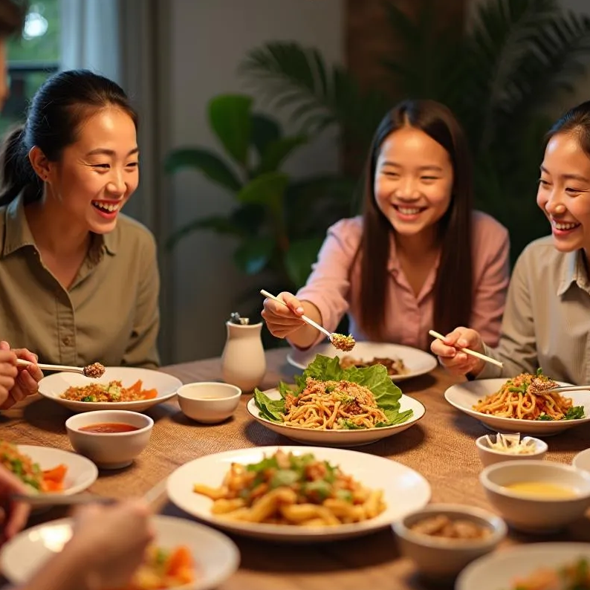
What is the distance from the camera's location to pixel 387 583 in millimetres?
1466

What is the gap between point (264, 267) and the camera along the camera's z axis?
466 cm

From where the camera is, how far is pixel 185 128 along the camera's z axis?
4.82m

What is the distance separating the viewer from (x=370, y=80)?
5253mm

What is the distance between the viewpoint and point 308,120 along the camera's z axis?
4.87 m

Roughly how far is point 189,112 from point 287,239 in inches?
31.4

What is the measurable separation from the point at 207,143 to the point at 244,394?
8.81 feet

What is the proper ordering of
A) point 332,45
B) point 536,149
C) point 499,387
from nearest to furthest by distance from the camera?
point 499,387 < point 536,149 < point 332,45

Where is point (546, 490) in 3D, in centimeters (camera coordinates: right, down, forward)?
(44, 34, 171)

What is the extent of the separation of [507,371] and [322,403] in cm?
74

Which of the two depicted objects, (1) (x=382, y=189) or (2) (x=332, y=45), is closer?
(1) (x=382, y=189)

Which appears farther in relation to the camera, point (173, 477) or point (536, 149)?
point (536, 149)

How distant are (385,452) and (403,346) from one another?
78cm

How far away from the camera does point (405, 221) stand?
293 cm

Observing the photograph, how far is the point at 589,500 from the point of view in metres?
1.59

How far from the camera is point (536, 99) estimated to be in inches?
184

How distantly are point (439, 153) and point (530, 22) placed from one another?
195 cm

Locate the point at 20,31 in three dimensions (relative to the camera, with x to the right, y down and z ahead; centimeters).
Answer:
(-40, -39, 143)

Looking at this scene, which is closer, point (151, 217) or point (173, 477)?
point (173, 477)

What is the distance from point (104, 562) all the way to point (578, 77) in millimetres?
4000

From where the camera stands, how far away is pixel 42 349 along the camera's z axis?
2633mm

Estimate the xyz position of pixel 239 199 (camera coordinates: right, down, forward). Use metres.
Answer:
(-0.25, -0.43, 4.45)

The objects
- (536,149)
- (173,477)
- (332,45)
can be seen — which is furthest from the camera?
(332,45)
